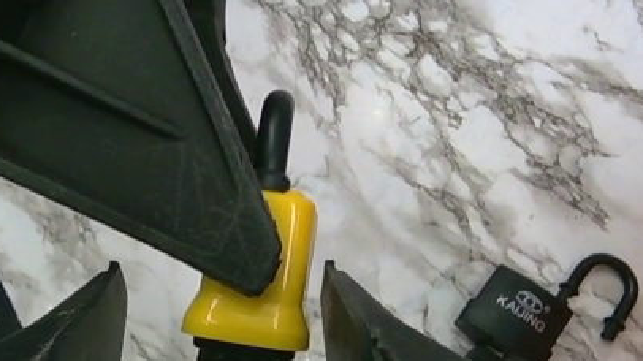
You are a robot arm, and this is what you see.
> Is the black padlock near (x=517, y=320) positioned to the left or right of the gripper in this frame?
Looks like right.
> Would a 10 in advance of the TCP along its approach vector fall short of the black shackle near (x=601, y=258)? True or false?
False
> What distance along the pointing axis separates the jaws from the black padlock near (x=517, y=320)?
Approx. 11 cm.
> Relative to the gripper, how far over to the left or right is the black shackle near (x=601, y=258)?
24 cm to the right to line up with the black shackle near (x=601, y=258).
